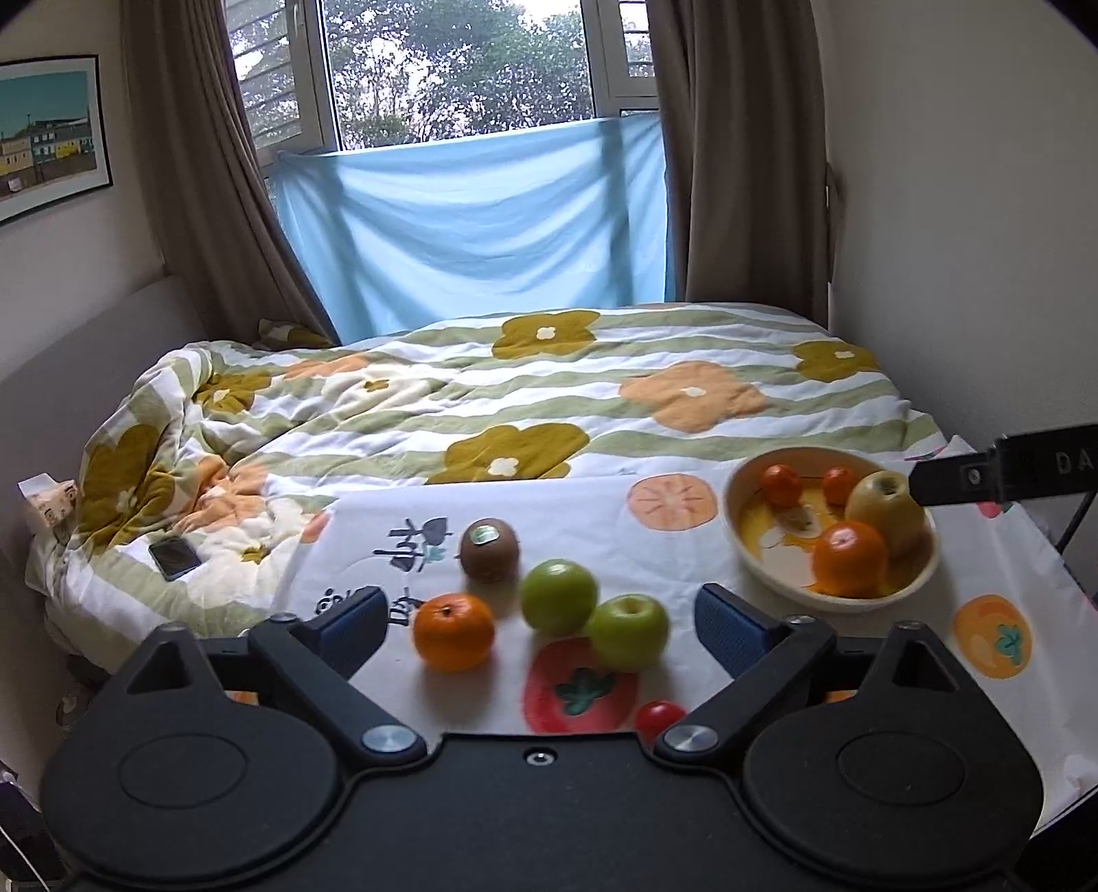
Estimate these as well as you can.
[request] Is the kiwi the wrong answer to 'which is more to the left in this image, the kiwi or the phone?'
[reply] Yes.
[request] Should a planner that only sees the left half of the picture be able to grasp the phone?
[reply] Yes.
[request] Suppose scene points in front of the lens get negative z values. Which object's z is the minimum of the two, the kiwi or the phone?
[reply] The phone.
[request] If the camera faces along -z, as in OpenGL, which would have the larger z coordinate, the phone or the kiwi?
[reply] The kiwi.
